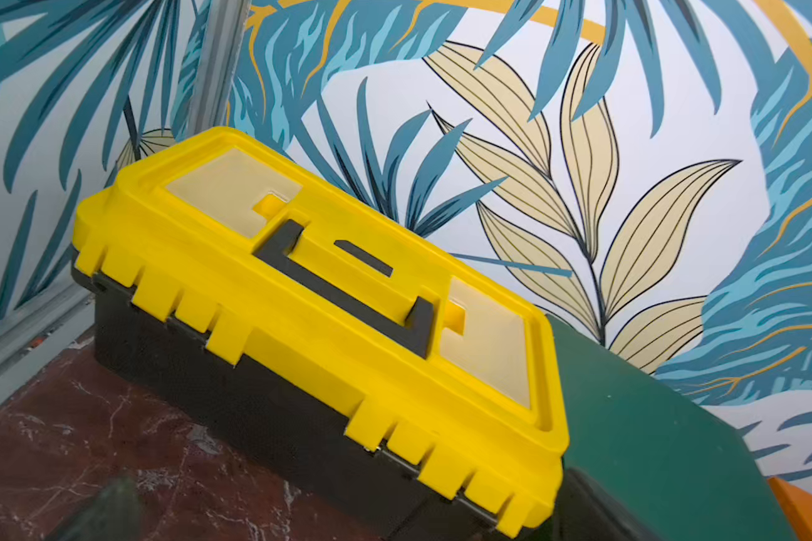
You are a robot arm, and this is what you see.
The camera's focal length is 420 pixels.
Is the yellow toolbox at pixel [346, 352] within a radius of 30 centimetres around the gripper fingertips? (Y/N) Y.
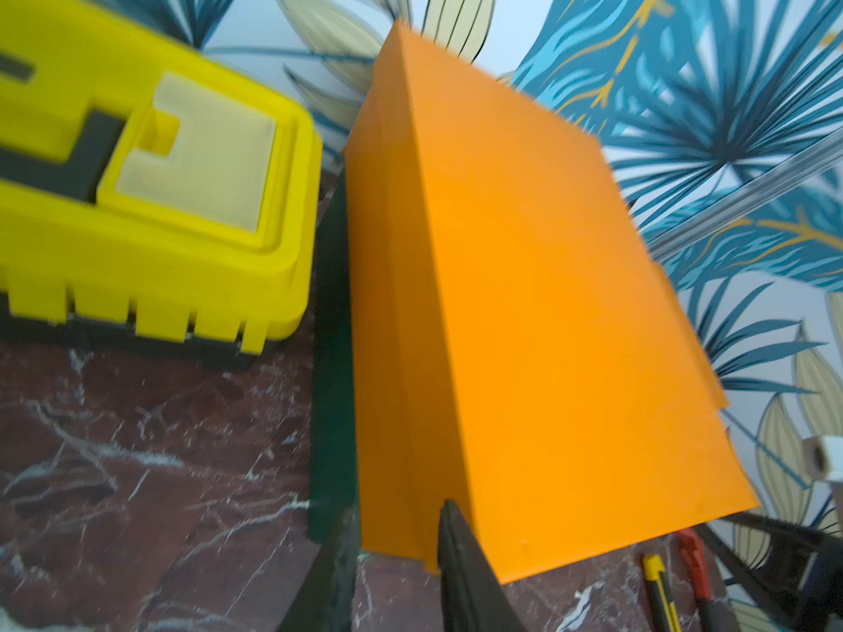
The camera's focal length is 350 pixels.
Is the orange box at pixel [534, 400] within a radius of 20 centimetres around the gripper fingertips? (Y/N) Y.
